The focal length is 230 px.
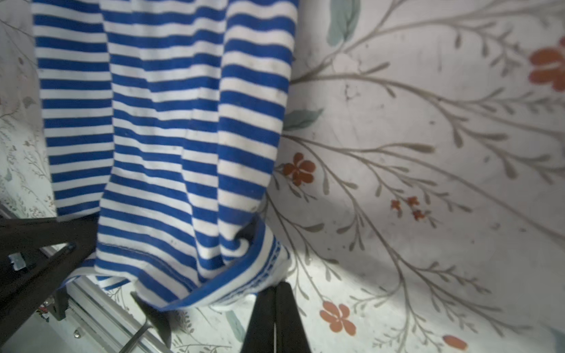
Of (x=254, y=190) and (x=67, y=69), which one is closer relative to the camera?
(x=254, y=190)

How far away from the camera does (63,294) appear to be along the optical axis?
0.27m

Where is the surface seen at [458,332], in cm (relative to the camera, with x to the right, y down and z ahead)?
(7.2, 5.9, 9.8)

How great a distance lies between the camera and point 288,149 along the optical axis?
0.11 metres

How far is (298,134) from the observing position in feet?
0.34

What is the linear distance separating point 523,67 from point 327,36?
0.204 feet

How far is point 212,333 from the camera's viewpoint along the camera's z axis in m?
0.17

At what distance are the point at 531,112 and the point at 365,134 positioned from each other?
48 mm

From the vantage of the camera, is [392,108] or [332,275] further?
[332,275]

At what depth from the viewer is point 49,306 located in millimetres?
279

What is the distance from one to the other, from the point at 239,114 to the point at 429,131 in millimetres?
69

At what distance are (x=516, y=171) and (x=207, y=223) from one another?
11.4 cm

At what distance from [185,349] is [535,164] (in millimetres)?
240

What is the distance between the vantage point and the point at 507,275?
3.38 inches

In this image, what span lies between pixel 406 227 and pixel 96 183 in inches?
6.36

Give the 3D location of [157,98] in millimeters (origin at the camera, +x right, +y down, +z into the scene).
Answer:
(-61, -36, 107)

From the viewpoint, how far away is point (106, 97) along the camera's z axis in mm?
120

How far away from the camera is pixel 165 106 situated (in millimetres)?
108

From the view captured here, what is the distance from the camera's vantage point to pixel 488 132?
0.252 feet

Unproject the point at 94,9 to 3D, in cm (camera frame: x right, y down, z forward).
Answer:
(-9.7, -8.1, 11.0)

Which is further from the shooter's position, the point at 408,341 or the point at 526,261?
the point at 408,341
